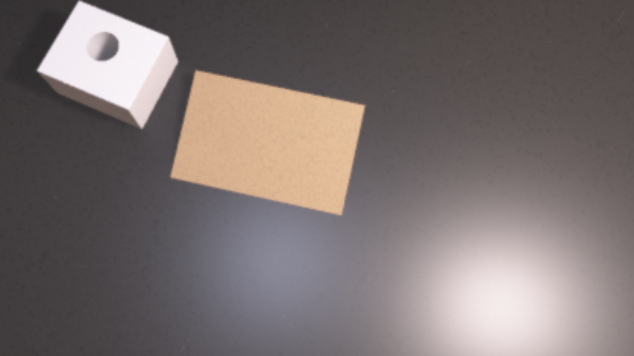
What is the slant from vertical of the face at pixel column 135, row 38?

about 90°

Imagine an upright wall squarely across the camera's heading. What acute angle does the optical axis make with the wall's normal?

about 75°

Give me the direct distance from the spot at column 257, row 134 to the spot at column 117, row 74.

about 129mm

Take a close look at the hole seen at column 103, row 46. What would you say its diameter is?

about 28mm

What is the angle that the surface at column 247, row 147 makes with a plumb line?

about 79°

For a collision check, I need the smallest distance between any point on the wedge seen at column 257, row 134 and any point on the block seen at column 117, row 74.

about 26mm

